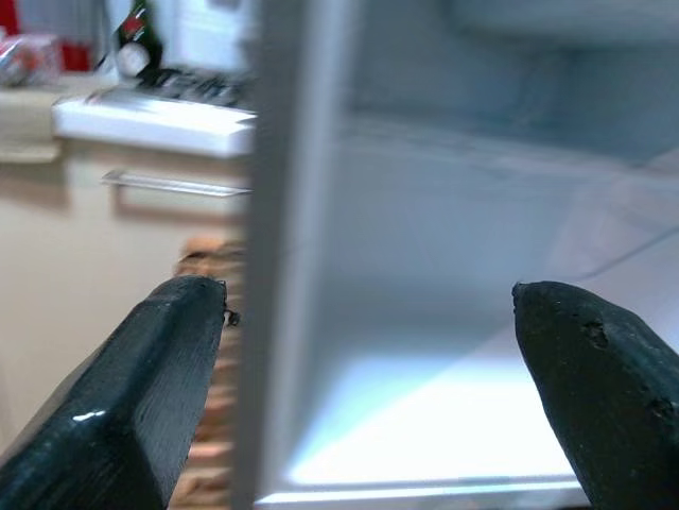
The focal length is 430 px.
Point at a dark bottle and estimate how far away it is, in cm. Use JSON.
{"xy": [140, 47], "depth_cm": 92.0}
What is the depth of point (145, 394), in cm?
6.1
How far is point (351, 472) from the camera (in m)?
0.26
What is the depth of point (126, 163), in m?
0.58
